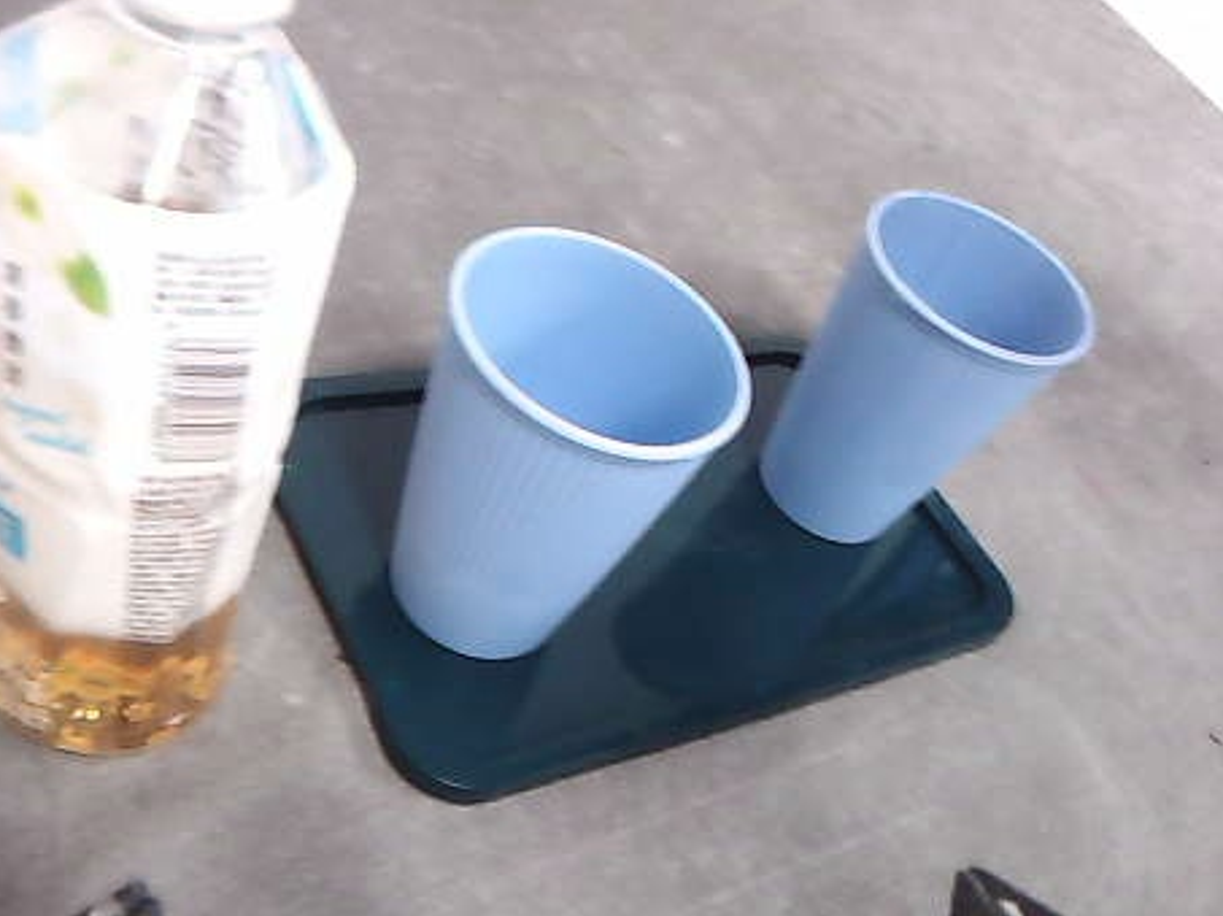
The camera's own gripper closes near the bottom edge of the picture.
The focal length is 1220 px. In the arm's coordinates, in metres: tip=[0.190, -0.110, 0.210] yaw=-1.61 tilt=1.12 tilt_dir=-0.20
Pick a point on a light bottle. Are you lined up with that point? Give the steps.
Light bottle: at (147, 374)
Going straight down, the gripper lands: below the image
Error right in the image ≈ -0.065 m
Error up in the image ≈ 0.120 m
Image right, in the arm's axes = (cos(yaw), sin(yaw)) = (cos(-1.61), sin(-1.61)) = (-0.039, -0.999)
Image up, in the arm's axes = (-sin(yaw), cos(yaw)) = (0.999, -0.039)
Move = error right · image right + error up · image up = -0.065 · (-0.039, -0.999) + 0.120 · (0.999, -0.039) = (0.122, 0.060) m
Goal = tip + move = (0.190, -0.110) + (0.122, 0.060) = (0.312, -0.050) m
Length of the move = √(0.122² + 0.060²) = 0.136 m
Lined up (within 0.02 m)? 0.136 ≥ 0.02, so no
